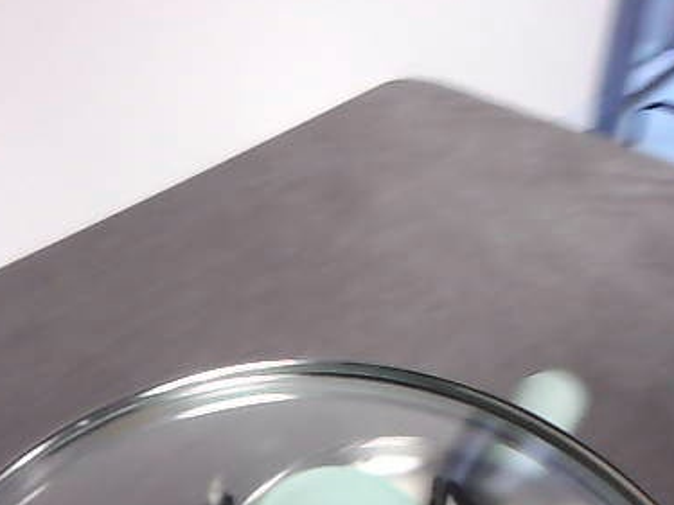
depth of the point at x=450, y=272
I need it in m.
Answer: Roughly 0.682 m.
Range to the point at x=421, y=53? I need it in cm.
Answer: Roughly 102.4 cm.
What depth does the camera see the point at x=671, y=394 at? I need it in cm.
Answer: Roughly 57.0 cm.
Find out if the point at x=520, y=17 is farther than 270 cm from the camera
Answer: Nope.
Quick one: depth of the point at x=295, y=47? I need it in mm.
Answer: Roughly 840 mm.
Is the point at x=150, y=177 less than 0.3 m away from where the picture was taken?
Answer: Nope.
